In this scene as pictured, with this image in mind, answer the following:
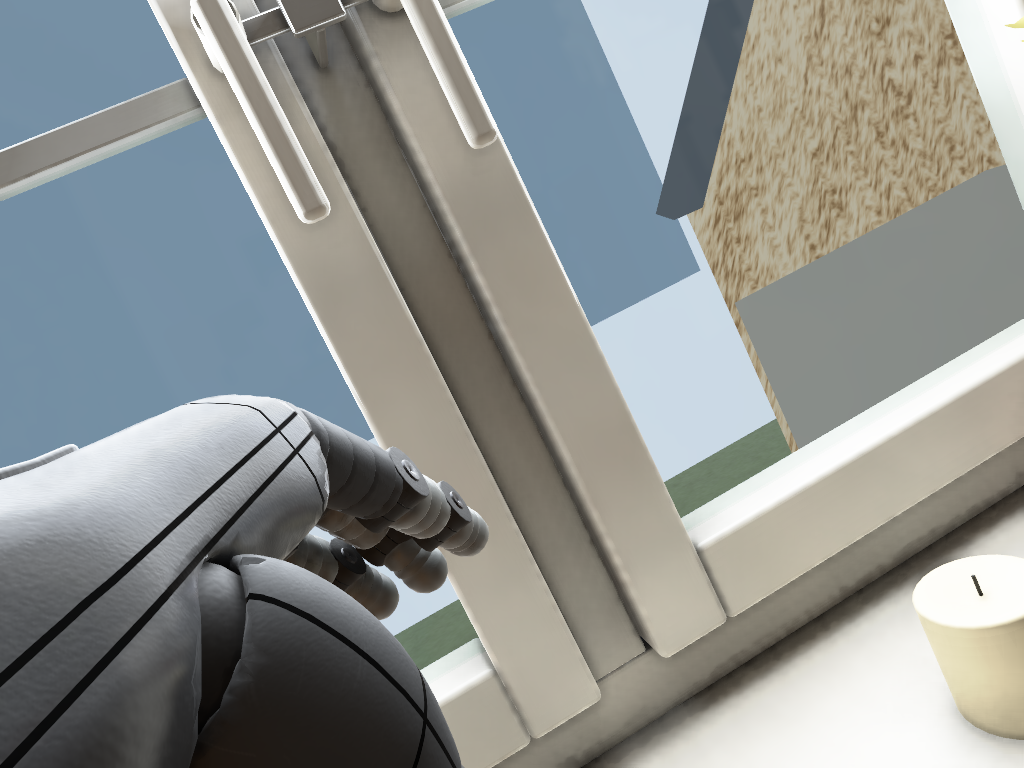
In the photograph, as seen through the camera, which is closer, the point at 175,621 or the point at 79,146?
the point at 175,621

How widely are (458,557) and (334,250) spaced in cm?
20.7

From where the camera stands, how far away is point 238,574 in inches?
3.18

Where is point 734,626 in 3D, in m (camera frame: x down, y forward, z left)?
(0.181, 0.534, -0.166)

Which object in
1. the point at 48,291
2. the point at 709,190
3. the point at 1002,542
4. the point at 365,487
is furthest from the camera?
the point at 48,291

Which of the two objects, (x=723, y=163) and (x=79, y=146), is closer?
(x=79, y=146)

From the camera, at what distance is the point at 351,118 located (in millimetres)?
464

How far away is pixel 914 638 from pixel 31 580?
54.8 cm

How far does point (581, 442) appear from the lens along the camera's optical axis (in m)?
0.47

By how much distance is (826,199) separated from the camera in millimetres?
4211

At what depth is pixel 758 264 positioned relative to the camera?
13.550 ft

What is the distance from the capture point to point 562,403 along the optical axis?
1.540 feet

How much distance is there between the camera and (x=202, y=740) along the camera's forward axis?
0.220 feet

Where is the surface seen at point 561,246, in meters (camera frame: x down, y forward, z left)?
(-2.010, 10.490, -0.724)

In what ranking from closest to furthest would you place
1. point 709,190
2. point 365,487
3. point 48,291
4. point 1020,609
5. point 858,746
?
point 365,487 < point 1020,609 < point 858,746 < point 709,190 < point 48,291

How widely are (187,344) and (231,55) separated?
392.90 inches

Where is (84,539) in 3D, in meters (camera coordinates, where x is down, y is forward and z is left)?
(0.013, 0.062, 0.037)

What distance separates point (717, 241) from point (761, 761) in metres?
3.91

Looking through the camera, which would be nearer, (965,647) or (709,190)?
(965,647)

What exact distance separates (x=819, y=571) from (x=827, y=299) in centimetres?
309.1

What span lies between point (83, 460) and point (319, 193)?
32.4 centimetres

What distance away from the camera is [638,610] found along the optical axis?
49.0cm

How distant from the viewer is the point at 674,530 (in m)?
0.49
